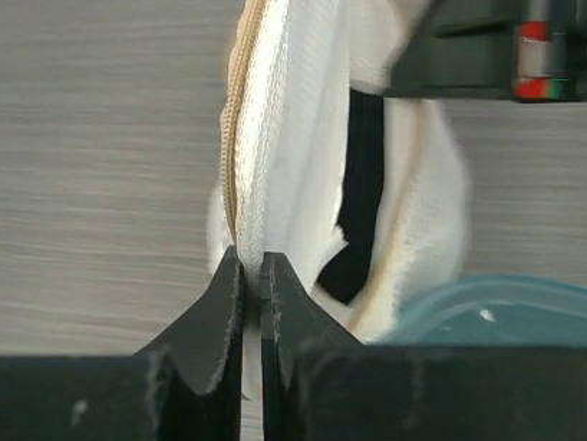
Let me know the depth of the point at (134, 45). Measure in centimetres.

The point at (134, 45) sits about 46.5 centimetres away.

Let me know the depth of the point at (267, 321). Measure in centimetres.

The point at (267, 321) sits about 9.9 centimetres away.

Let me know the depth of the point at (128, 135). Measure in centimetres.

The point at (128, 135) sits about 43.5 centimetres away.

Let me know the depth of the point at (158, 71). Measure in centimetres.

The point at (158, 71) sits about 45.0 centimetres away.

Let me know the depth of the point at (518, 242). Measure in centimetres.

The point at (518, 242) sits about 35.2 centimetres away.

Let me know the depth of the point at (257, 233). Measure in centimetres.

The point at (257, 233) sits about 13.7 centimetres away.

